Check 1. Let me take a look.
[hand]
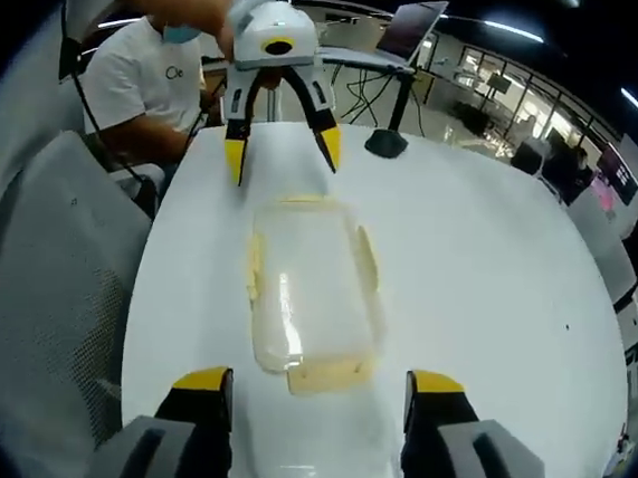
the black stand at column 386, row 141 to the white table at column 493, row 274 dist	28 cm
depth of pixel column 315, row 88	21 cm
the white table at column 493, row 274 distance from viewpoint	25 cm
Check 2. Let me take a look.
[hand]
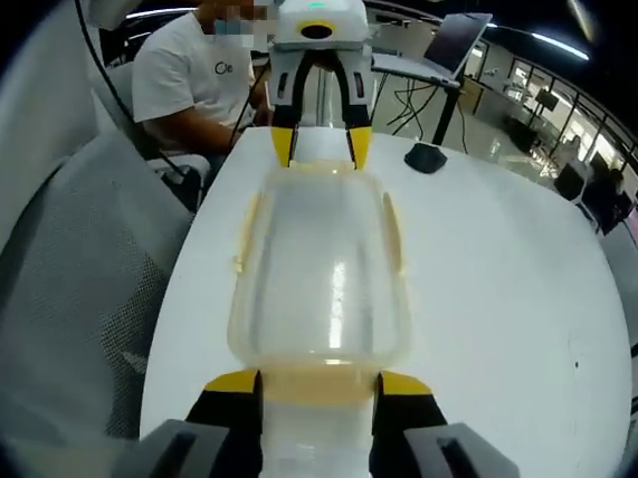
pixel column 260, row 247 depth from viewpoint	25 cm
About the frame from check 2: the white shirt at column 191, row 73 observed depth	47 cm
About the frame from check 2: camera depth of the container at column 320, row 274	20 cm
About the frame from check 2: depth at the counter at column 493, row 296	23 cm
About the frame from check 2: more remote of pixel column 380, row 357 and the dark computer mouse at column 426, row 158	the dark computer mouse at column 426, row 158
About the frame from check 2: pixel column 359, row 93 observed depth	18 cm
